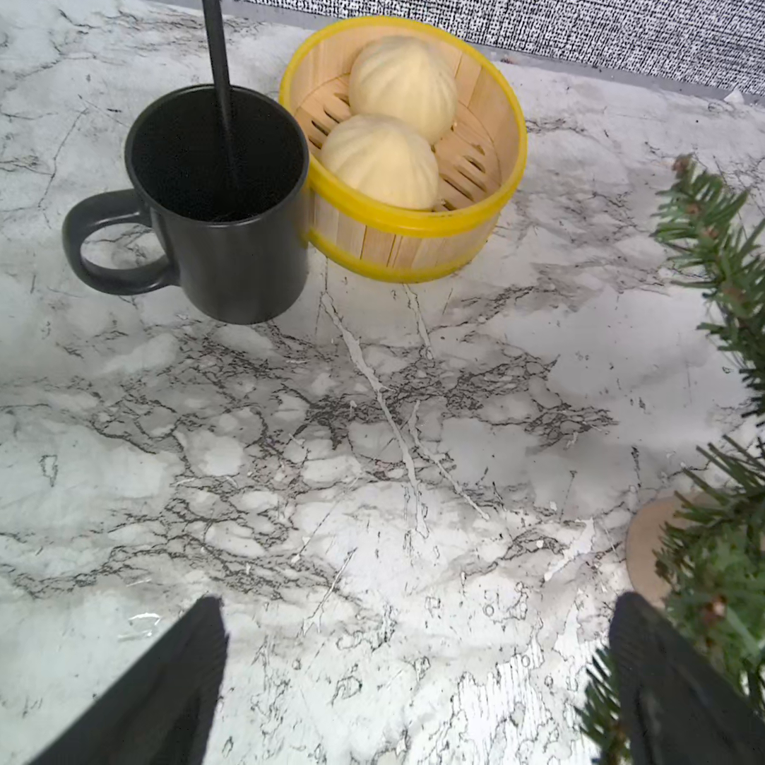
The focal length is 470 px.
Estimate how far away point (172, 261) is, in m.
0.248
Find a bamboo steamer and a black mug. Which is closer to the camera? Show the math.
Bamboo steamer: at (413, 221), depth: about 27.0 cm
Black mug: at (230, 249), depth: about 22.1 cm
Compare the depths: 22.1 < 27.0
Closer to the camera: black mug
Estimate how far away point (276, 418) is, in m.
0.276
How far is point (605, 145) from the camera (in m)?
0.418
